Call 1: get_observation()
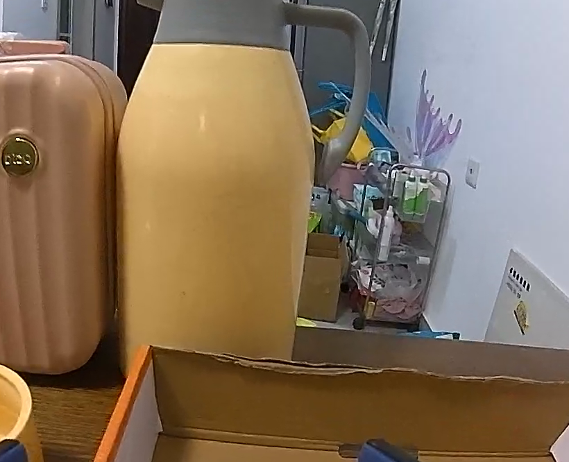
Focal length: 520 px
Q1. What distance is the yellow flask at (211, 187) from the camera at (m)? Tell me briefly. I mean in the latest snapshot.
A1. The depth is 0.316 metres.

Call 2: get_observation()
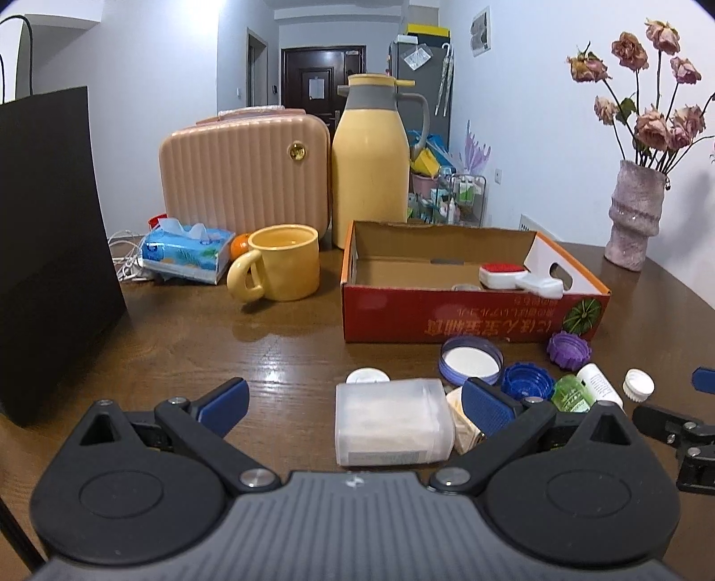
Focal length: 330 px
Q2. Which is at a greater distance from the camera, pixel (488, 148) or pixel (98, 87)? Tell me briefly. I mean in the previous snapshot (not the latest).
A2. Farther: pixel (488, 148)

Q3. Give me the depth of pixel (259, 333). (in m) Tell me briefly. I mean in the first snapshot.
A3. Maybe 0.360 metres.

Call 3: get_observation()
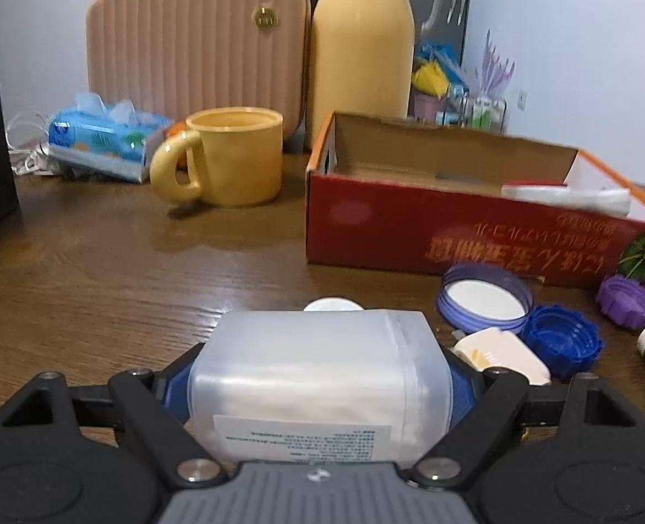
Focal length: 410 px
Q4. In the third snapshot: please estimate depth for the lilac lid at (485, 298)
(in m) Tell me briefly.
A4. It's about 0.271 metres away.

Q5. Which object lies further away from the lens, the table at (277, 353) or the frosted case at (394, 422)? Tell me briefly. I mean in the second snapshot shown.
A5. The table is further.

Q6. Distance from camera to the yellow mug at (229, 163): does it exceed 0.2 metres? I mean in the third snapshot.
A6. yes

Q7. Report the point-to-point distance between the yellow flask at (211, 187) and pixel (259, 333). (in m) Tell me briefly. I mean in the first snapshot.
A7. 0.111 metres or so.

